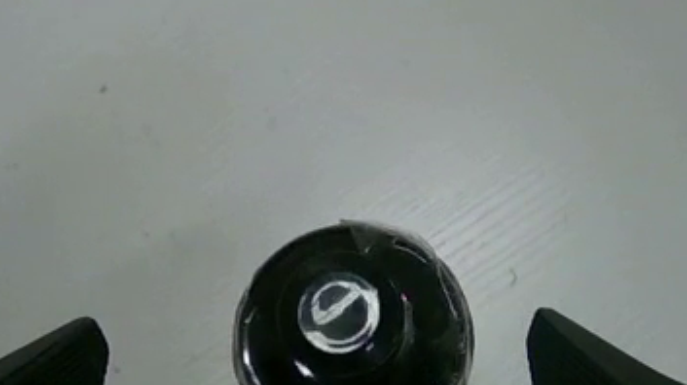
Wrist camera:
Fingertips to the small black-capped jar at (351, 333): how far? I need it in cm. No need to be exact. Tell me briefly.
Around 1 centimeter, I'd say.

